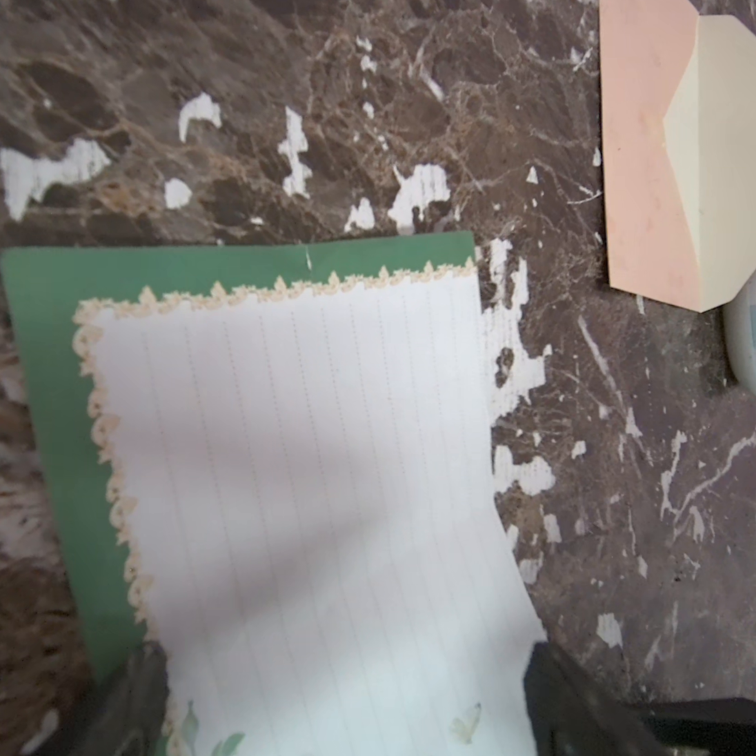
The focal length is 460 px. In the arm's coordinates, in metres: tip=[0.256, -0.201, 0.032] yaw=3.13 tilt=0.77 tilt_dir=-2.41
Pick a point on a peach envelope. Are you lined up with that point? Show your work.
Peach envelope: pixel (645, 171)
Where the gripper would land if lowered vertically: (282, 627)
Offset right in the image ≈ 0.197 m
Offset up in the image ≈ 0.159 m
Image right, in the arm's axes = (cos(yaw), sin(yaw)) = (cos(3.13), sin(3.13)) = (-1.000, 0.012)
Image up, in the arm's axes = (-sin(yaw), cos(yaw)) = (-0.012, -1.000)
Move = offset right × image right + offset up × image up = 0.197 × (-1.000, 0.012) + 0.159 × (-0.012, -1.000) = (-0.199, -0.157) m
Goal = tip + move = (0.256, -0.201) + (-0.199, -0.157) = (0.057, -0.358) m
Length of the move = √((-0.199)² + (-0.157)²) = 0.253 m
Lined up (within 0.02 m)? 0.253 ≥ 0.02, so no
